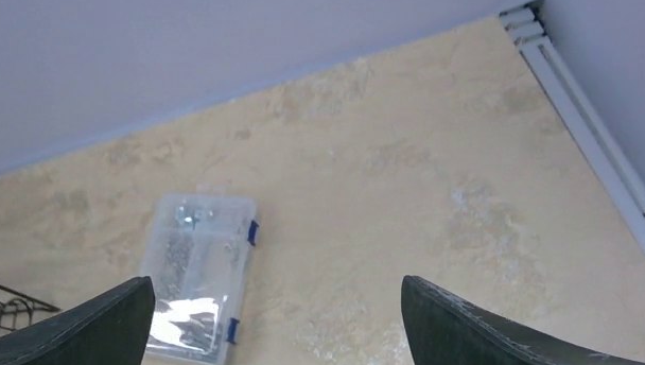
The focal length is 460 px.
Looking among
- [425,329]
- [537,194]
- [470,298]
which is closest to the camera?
[425,329]

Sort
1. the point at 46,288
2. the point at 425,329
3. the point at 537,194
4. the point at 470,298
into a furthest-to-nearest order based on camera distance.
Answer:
the point at 46,288 > the point at 537,194 > the point at 470,298 > the point at 425,329

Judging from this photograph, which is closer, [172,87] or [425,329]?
[425,329]

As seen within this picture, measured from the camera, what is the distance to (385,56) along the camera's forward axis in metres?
0.685

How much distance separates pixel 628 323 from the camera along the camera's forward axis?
491 mm

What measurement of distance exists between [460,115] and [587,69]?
0.180 m

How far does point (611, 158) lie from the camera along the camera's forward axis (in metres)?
0.579

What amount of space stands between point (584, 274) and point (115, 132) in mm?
666

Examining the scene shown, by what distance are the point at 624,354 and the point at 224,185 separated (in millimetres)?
490

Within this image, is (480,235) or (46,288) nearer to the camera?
(480,235)

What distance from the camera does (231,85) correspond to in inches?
27.20

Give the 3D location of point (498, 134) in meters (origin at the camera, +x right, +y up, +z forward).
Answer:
(0.220, 0.061, 0.602)

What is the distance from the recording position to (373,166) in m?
0.613

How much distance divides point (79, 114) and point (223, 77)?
0.750 feet

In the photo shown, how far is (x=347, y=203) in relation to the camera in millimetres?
597

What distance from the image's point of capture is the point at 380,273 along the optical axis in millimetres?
552

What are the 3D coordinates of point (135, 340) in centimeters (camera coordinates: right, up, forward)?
(-5.2, -4.3, 12.3)

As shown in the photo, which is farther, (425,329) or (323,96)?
(323,96)

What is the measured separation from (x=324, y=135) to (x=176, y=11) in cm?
25.3

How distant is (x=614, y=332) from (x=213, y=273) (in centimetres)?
43.2

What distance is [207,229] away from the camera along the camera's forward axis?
57.3 centimetres

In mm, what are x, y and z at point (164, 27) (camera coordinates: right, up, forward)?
(-204, 201, 573)

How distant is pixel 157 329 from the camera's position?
54.4 centimetres
